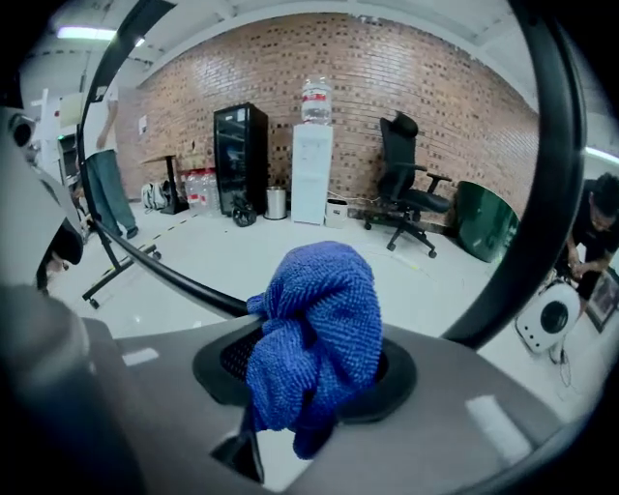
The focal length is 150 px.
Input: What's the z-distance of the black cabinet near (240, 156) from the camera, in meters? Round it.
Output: roughly 1.03 m
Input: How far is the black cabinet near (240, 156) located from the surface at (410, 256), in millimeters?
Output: roughly 1510 mm
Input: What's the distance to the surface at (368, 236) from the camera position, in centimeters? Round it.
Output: roughly 114 cm
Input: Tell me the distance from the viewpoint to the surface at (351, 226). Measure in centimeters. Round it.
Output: roughly 129 cm
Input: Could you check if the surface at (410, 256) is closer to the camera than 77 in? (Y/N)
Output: Y
